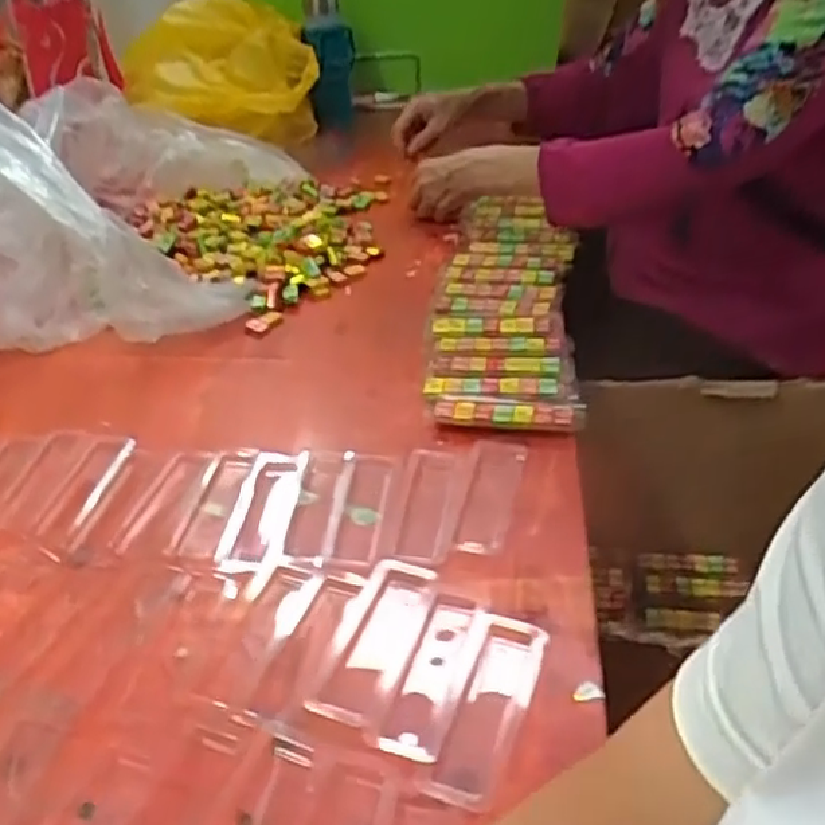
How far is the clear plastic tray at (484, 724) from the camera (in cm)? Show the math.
Opposite edges: (519, 620), (452, 805)
Real size: about 12.1 cm
Size in pixels = sqrt((519 - 452)^2 + (805 - 620)^2) = 197 px
Focal length: about 860 px
Distance from the camera = focal length * real size / size in pixels = 860 * 12.1 / 197 = 52.8 cm
